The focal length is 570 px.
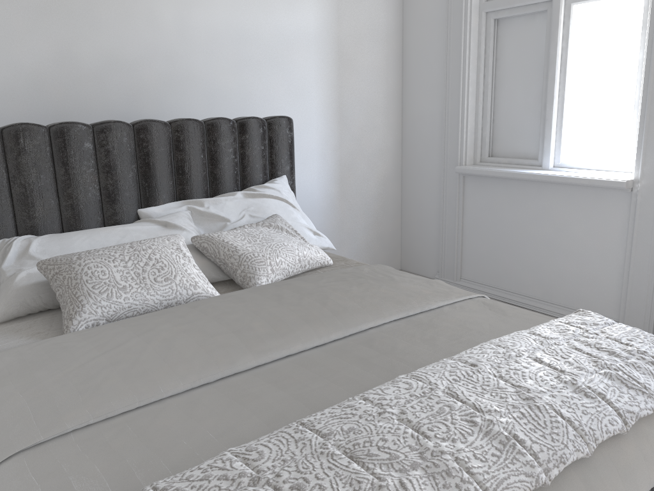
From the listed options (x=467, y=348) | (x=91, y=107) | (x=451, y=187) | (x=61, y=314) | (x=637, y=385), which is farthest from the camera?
(x=451, y=187)

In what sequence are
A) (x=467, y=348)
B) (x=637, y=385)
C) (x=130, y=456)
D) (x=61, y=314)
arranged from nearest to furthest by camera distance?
(x=130, y=456), (x=637, y=385), (x=467, y=348), (x=61, y=314)

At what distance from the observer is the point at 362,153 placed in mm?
3886

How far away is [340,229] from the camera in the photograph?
12.8ft

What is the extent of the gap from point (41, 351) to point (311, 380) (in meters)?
0.76

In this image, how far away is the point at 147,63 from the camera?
9.60ft

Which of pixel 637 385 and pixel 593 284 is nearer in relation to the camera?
pixel 637 385

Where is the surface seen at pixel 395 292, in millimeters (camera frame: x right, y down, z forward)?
(227, 164, 1893)

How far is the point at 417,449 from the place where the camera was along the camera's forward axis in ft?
3.28

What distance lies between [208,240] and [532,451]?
4.83 feet

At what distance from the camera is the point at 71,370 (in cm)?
140

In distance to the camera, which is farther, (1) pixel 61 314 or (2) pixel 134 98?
(2) pixel 134 98

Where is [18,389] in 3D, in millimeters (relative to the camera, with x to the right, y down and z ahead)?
(-737, 347, 1352)

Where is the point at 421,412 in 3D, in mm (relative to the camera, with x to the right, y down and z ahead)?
(185, 329, 1104)

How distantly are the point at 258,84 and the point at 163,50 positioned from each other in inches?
22.9

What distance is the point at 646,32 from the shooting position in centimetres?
277

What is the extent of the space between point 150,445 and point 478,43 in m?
3.18

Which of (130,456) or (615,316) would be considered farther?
(615,316)

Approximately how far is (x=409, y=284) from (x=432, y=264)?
2.08m

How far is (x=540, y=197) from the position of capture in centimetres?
327

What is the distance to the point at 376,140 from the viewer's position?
3.94 m

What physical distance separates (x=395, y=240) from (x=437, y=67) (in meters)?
1.25

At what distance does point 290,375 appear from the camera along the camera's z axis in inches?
54.8
